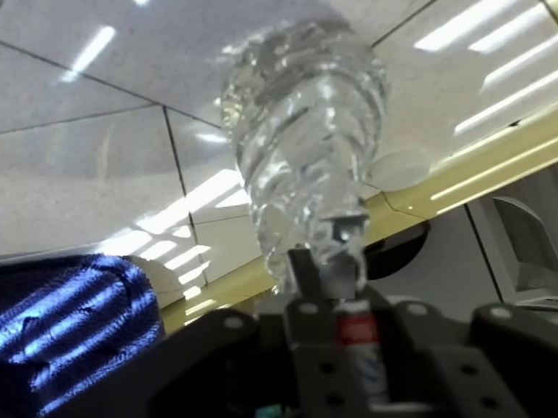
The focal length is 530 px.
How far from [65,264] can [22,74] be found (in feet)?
0.47

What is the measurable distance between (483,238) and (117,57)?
1400 mm

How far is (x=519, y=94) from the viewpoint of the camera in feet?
0.80

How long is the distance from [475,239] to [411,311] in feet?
4.61

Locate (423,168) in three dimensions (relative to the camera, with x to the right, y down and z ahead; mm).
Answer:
(73, -20, 283)

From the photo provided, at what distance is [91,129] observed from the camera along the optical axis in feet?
0.64

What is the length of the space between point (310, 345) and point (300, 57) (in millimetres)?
100

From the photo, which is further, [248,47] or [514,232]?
[514,232]

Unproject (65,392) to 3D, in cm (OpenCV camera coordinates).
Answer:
(-11.4, 9.9, 27.2)

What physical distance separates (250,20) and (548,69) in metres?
0.13

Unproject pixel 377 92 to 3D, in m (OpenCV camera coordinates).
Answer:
(0.033, -0.039, 0.187)

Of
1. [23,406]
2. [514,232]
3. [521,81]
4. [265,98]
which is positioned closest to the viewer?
[265,98]

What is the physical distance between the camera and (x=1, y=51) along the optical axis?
6.01 inches

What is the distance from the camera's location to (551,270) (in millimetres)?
1674

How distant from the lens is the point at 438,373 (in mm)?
98

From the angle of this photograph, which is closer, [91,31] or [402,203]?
[91,31]

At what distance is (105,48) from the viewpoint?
16.2 cm

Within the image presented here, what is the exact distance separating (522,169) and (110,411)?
10.44 inches

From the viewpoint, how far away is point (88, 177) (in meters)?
0.22

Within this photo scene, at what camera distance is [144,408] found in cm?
8.9

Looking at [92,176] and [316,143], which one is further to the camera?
[92,176]

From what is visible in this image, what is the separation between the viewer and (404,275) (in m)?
1.55

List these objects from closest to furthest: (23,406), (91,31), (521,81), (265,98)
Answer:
(91,31) < (265,98) < (521,81) < (23,406)
